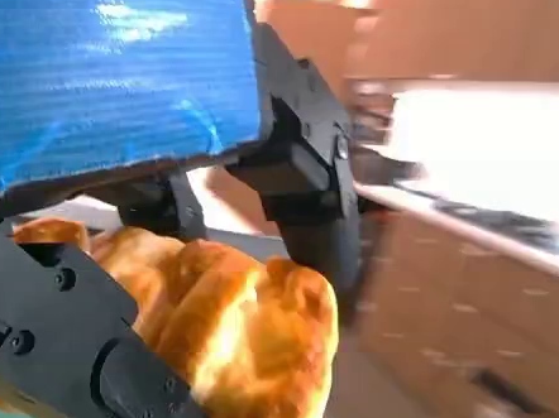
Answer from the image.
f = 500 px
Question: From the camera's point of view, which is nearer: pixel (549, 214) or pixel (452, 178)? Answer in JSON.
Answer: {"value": "pixel (549, 214)"}

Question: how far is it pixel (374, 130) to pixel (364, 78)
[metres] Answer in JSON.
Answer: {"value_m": 0.31}

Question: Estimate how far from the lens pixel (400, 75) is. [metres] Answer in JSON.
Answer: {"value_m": 2.64}

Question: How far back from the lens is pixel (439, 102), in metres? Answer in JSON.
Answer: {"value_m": 2.57}

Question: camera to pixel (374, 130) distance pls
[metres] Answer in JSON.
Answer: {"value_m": 2.87}

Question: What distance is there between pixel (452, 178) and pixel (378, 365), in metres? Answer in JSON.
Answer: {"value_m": 0.95}

